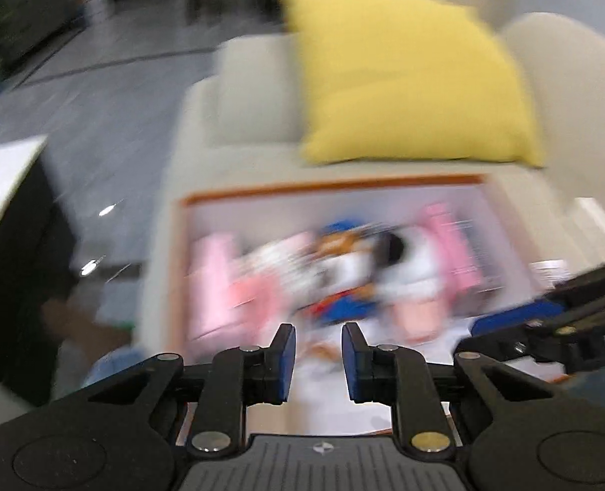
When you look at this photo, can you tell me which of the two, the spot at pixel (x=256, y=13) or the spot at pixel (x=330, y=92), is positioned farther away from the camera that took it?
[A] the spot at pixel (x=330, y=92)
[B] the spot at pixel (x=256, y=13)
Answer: B
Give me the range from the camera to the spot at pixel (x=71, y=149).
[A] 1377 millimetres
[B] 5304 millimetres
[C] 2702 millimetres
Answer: A
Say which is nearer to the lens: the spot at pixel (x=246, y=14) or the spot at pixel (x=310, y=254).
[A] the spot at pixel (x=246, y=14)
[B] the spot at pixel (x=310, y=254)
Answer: B
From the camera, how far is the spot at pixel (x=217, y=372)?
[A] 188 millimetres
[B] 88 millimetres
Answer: B
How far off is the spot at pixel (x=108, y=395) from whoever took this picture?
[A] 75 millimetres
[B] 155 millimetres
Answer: A
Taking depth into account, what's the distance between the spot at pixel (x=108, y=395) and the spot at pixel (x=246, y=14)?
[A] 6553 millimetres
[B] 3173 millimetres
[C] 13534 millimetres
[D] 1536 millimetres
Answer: B
